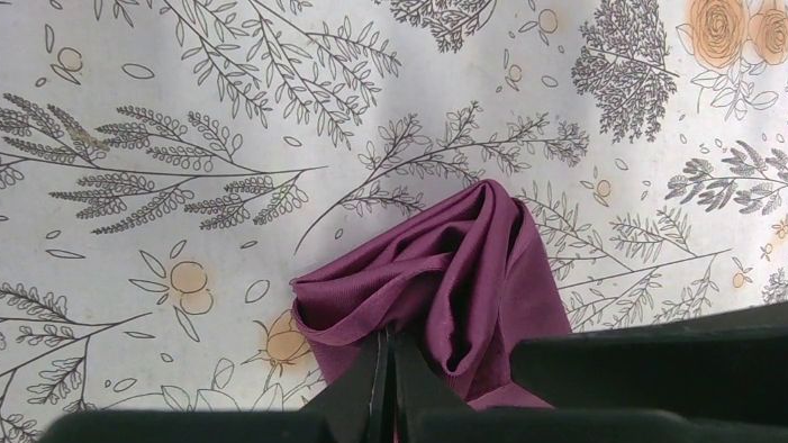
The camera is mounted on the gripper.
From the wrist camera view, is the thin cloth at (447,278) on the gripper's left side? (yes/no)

No.

